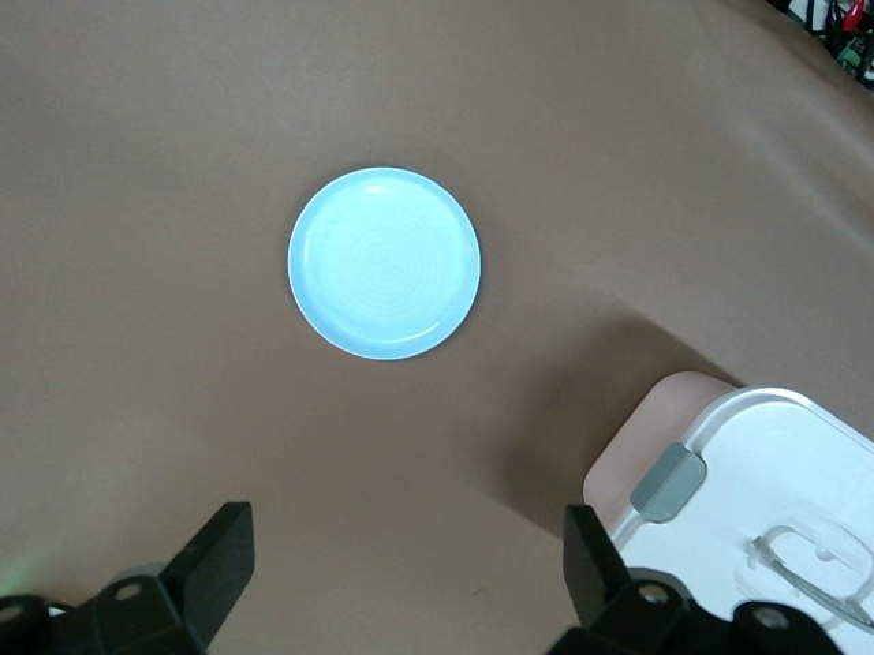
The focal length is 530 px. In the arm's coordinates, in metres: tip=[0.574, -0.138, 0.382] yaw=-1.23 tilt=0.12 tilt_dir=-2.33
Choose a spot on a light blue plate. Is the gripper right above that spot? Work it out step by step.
Light blue plate: at (384, 249)
Where the gripper would land: (410, 322)
Error right in the image ≈ -0.023 m
Error up in the image ≈ 0.075 m
Image right, in the arm's axes = (cos(yaw), sin(yaw)) = (cos(-1.23), sin(-1.23)) = (0.334, -0.942)
Image up, in the arm's axes = (-sin(yaw), cos(yaw)) = (0.942, 0.334)
Move = error right × image right + error up × image up = -0.023 × (0.334, -0.942) + 0.075 × (0.942, 0.334) = (0.063, 0.047) m
New position = tip + move = (0.574, -0.138) + (0.063, 0.047) = (0.637, -0.091) m
Length of the move = √(0.063² + 0.047²) = 0.079 m
Lined up (within 0.02 m)? 0.079 ≥ 0.02, so no
